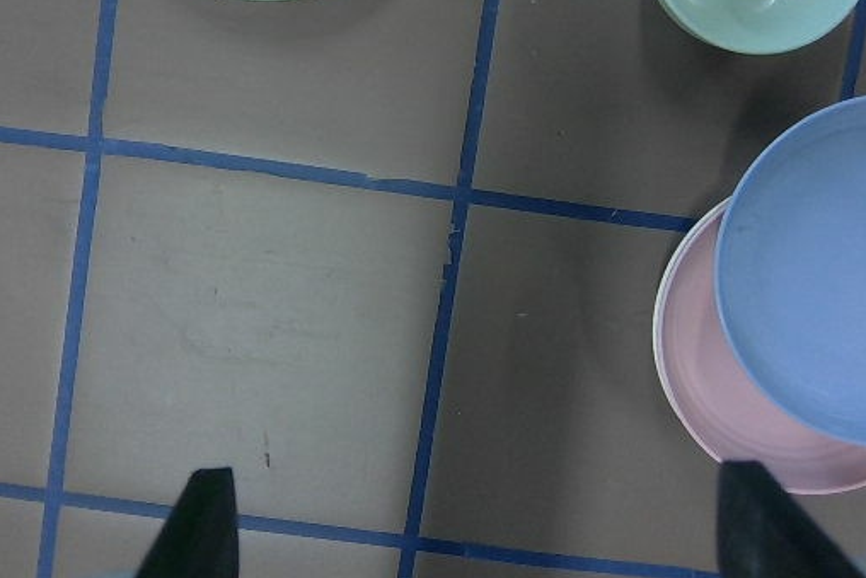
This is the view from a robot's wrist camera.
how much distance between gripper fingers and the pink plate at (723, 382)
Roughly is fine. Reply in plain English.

roughly 42 centimeters

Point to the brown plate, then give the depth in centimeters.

I'd need a view that shows the brown plate, and this one doesn't.

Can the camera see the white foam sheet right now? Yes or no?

no

